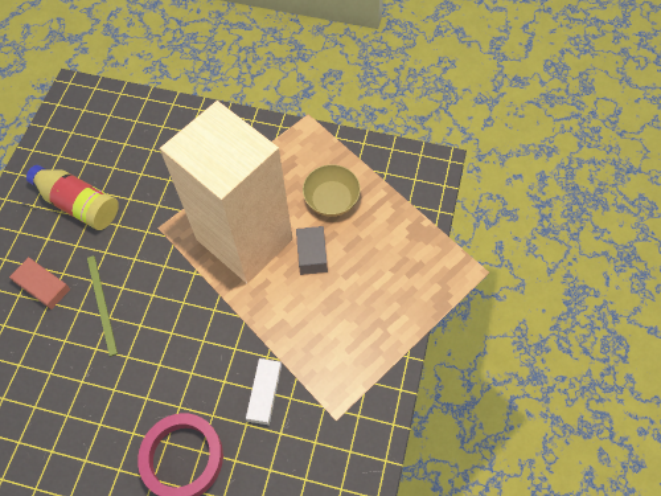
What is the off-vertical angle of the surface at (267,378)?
90 deg

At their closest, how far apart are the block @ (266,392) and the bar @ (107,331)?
20 cm

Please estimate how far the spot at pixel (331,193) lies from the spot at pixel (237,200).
27 cm

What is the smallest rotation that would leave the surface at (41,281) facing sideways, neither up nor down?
90 deg

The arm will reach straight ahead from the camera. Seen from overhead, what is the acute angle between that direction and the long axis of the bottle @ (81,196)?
56 deg

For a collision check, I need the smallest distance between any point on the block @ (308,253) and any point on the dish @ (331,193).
2 cm

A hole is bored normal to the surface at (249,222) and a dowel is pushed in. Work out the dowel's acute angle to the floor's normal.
90 deg

